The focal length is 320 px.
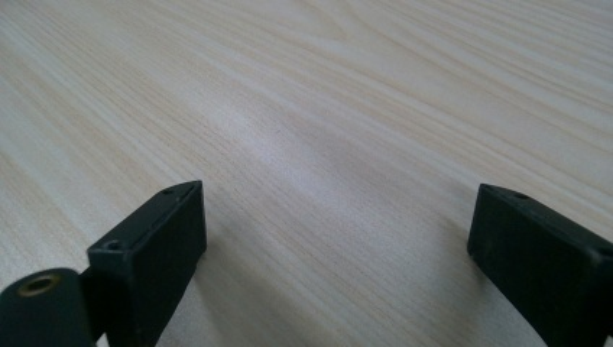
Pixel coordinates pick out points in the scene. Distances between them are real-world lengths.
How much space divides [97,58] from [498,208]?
0.167 m

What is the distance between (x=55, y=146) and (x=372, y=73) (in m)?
0.131

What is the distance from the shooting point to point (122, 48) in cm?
14.5

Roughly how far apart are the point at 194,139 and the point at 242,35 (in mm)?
61

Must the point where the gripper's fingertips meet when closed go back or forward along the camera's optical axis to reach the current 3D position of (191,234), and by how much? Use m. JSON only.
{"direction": "back", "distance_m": 0.035}

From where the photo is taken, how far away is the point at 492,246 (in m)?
0.079

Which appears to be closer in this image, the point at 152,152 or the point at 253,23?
the point at 152,152

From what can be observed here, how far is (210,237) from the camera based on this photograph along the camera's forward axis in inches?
4.06

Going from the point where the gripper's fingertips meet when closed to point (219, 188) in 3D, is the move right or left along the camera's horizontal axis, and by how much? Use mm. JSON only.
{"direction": "left", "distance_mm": 40}

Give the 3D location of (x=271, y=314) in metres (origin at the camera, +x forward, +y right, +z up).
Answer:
(0.092, -0.010, -0.042)

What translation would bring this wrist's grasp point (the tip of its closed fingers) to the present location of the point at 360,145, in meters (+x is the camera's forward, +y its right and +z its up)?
(0.007, 0.012, 0.017)

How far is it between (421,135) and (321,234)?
56 mm

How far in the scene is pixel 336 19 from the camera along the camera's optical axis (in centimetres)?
15.5

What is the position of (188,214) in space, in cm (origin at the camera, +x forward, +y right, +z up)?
(7.6, -2.8, -1.0)

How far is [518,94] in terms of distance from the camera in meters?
0.132

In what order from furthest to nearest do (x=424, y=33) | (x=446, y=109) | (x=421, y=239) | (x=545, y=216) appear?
(x=424, y=33)
(x=446, y=109)
(x=421, y=239)
(x=545, y=216)

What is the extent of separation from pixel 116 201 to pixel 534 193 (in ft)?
0.482

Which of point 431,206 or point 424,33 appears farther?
point 424,33

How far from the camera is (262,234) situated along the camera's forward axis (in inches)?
4.07

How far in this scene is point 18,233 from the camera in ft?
0.339

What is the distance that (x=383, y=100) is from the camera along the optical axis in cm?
13.0

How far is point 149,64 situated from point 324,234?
109 mm

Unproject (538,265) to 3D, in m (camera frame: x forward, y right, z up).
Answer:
(0.066, 0.049, -0.020)

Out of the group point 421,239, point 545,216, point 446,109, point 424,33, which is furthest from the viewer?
point 424,33

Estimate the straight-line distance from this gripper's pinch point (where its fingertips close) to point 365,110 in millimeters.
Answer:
38

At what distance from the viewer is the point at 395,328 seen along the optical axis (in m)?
0.090
